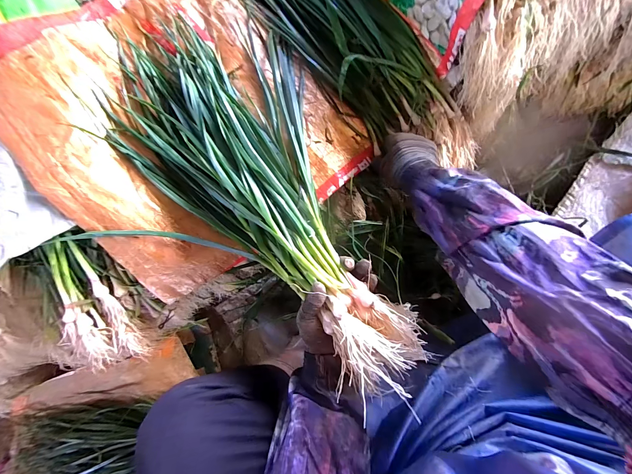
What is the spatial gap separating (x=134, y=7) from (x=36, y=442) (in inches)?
43.47

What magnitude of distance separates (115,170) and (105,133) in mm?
66

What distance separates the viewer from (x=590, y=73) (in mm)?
495

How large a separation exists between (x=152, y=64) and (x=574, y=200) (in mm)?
901

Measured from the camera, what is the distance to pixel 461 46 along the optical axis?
1.354 feet

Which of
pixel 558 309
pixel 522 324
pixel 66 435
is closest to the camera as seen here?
pixel 558 309

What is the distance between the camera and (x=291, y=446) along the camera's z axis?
1.031 feet

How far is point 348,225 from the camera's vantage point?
0.514 meters

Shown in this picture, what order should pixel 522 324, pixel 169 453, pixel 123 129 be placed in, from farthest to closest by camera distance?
pixel 123 129, pixel 169 453, pixel 522 324

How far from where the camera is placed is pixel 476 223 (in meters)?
0.298

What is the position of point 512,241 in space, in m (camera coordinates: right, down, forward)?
(0.189, 0.004, 0.267)

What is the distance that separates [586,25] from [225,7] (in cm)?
56.6

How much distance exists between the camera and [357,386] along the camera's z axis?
342 millimetres

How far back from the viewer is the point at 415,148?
421 mm

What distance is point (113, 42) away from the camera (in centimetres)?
49.0

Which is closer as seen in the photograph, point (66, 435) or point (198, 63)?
point (198, 63)

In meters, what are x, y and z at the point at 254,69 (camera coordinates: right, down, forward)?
(-0.106, -0.286, 0.477)

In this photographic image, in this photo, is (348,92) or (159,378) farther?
(159,378)

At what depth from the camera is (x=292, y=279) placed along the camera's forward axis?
0.380 meters

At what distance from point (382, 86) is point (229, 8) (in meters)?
0.312

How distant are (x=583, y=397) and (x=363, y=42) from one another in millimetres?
533

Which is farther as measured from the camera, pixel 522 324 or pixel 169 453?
pixel 169 453

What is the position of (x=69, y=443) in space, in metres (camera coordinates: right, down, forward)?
(-0.649, 0.545, 0.734)
